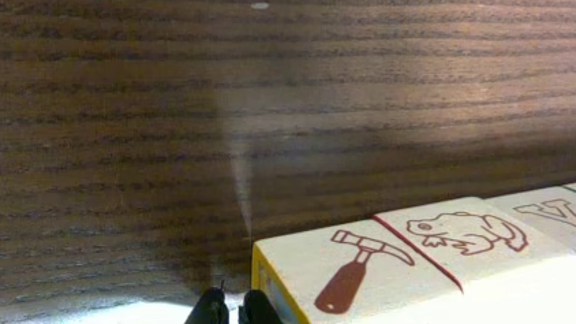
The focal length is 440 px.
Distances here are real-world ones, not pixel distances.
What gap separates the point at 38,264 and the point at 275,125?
0.053m

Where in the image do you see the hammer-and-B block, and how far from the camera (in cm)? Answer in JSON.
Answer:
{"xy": [369, 306], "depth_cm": 8.0}

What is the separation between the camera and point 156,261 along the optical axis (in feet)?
0.292

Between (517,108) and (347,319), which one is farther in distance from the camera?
(517,108)

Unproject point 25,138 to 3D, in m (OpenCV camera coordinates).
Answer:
(-0.045, -0.004, 0.071)

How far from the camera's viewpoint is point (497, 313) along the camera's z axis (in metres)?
0.089

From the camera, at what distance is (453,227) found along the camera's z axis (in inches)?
4.09

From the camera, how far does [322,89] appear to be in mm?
91

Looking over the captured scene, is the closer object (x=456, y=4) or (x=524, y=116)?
(x=456, y=4)

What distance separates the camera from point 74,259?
0.082m

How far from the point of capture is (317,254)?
0.093m

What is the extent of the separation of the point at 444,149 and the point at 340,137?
0.096 feet

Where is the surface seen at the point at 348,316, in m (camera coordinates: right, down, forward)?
(0.010, 0.026, 0.077)

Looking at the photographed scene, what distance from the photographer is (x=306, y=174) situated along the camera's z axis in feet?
0.317

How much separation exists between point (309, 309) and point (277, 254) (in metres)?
0.017

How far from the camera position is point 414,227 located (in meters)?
0.103

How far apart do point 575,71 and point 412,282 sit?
0.075m

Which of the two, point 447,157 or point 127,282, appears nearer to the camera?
point 127,282
